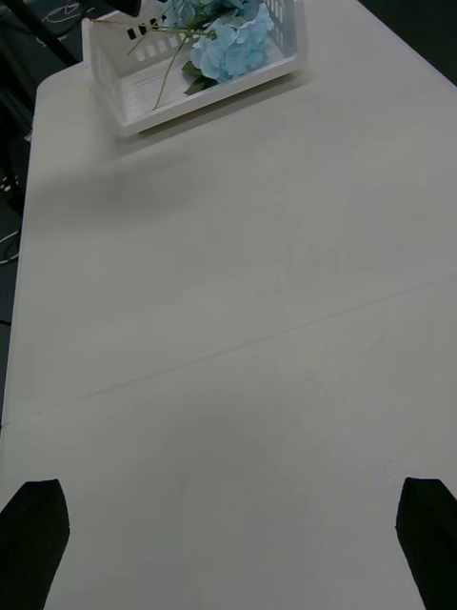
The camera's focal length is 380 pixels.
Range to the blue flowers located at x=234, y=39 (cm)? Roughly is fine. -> 65 centimetres.
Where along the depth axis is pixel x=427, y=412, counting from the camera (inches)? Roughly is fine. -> 14 inches.
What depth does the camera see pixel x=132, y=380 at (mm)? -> 440 millimetres.
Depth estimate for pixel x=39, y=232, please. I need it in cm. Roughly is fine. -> 63 centimetres.
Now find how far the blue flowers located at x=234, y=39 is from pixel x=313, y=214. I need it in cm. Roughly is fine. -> 39 centimetres.
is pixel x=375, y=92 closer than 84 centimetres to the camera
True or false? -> True.
